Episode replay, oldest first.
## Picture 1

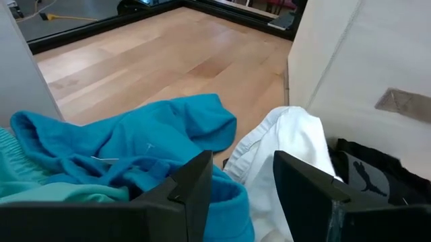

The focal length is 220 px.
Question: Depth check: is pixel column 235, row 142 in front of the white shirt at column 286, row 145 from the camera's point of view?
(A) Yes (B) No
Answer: B

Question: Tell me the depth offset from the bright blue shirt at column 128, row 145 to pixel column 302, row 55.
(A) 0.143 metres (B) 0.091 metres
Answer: A

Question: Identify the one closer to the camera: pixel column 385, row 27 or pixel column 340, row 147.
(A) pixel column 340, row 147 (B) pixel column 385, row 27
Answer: B

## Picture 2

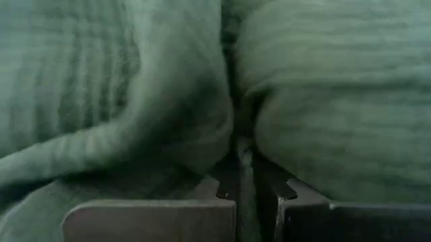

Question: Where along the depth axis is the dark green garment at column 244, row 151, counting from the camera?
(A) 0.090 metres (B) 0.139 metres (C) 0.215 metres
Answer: A

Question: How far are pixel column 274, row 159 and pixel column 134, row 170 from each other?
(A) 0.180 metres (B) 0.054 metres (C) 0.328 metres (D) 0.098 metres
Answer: B

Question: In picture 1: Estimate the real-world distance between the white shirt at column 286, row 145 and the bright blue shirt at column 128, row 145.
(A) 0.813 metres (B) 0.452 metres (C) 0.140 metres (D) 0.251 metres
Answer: C

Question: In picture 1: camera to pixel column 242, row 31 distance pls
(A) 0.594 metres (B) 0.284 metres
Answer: A

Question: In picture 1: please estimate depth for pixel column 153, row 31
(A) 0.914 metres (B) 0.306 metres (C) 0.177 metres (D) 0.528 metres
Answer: D

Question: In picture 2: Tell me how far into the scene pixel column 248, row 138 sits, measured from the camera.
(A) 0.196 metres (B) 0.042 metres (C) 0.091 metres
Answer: C

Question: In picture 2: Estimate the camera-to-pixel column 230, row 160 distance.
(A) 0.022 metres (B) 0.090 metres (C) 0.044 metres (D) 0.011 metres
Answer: B

